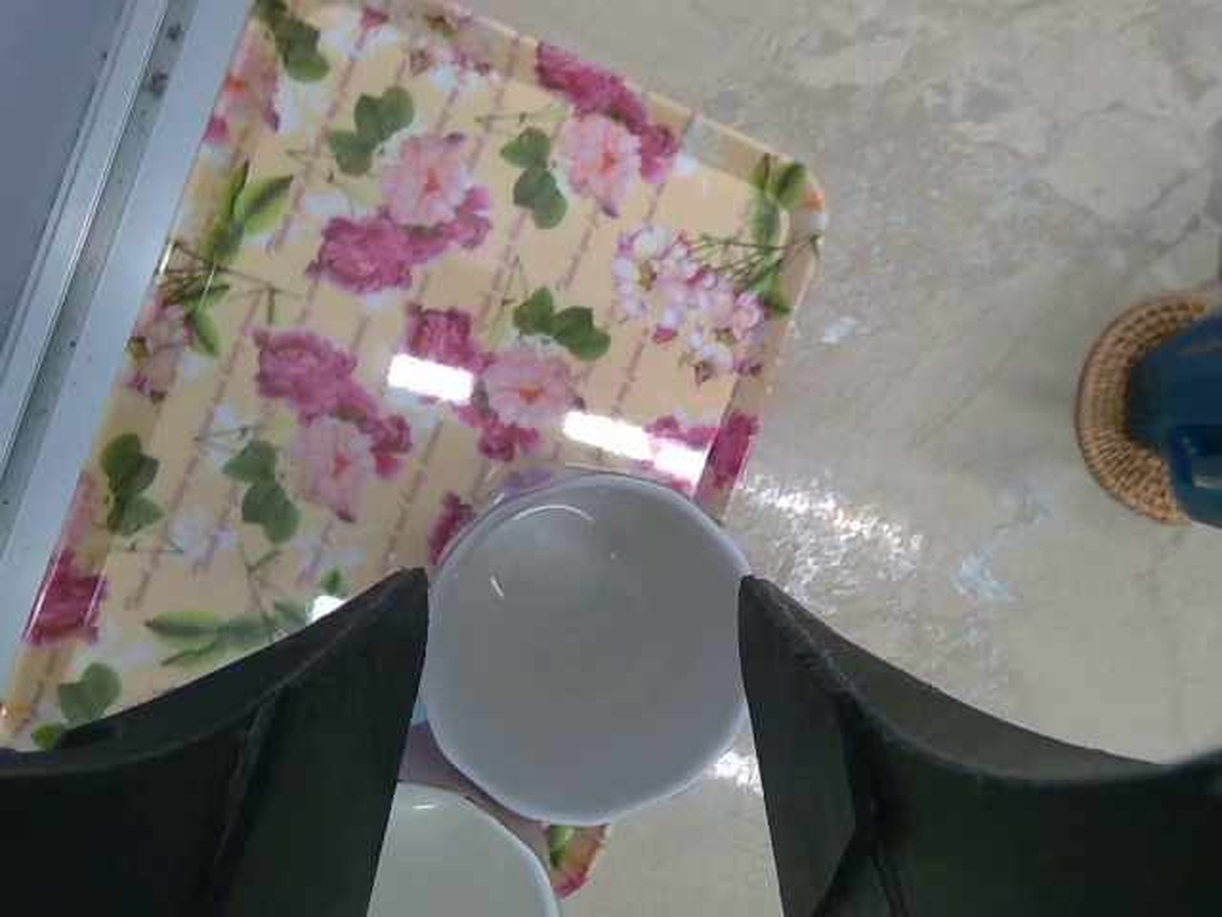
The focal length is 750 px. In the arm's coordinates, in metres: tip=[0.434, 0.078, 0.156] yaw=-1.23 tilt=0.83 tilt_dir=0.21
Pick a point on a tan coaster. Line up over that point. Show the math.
Tan coaster: pixel (1127, 469)
Going straight down, the gripper lands at: (545, 522)
Gap right in the picture: about 0.252 m
Gap up in the picture: about 0.019 m
Picture right, in the arm's axes = (cos(yaw), sin(yaw)) = (cos(-1.23), sin(-1.23)) = (0.334, -0.942)
Picture up, in the arm's axes = (-sin(yaw), cos(yaw)) = (0.942, 0.334)
Move = gap right * picture right + gap up * picture up = 0.252 * (0.334, -0.942) + 0.019 * (0.942, 0.334) = (0.102, -0.231) m
Target = tip + move = (0.434, 0.078) + (0.102, -0.231) = (0.536, -0.153) m
Length of the move = sqrt(0.102^2 + (-0.231)^2) = 0.253 m
Lined up before the move (within 0.02 m)? 0.253 >= 0.02, so no
